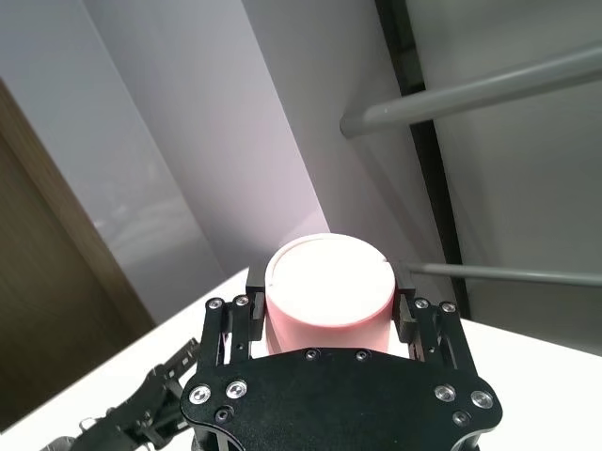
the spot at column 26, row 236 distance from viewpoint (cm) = 87.2
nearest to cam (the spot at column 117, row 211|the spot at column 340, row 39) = spot at column 340, row 39
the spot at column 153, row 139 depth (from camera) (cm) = 99.5
